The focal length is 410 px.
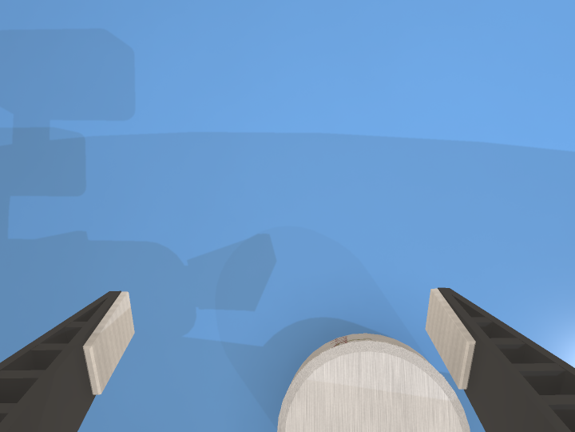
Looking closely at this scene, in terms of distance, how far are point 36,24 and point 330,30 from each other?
0.651 ft

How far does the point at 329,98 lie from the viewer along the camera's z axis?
0.241m

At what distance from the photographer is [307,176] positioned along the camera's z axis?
23.5cm

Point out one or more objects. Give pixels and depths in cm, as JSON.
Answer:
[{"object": "can", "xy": [370, 390], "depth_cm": 18.1}]

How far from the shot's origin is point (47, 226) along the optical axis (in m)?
0.253

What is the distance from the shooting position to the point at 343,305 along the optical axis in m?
0.222

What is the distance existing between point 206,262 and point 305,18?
0.159m

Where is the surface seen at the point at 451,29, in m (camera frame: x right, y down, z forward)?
(0.095, -0.108, 0.237)

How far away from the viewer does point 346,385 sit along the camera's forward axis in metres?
0.182

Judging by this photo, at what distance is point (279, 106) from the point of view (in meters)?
0.244

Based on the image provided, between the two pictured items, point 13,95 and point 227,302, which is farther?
point 13,95

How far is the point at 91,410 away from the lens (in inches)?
9.12

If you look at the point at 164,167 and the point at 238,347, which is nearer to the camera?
the point at 238,347

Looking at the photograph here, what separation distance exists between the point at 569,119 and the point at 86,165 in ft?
0.921

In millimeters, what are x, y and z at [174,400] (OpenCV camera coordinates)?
(-63, 102, 226)

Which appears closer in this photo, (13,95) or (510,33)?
(510,33)

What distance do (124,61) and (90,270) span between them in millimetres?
134

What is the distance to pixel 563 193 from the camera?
21.5cm
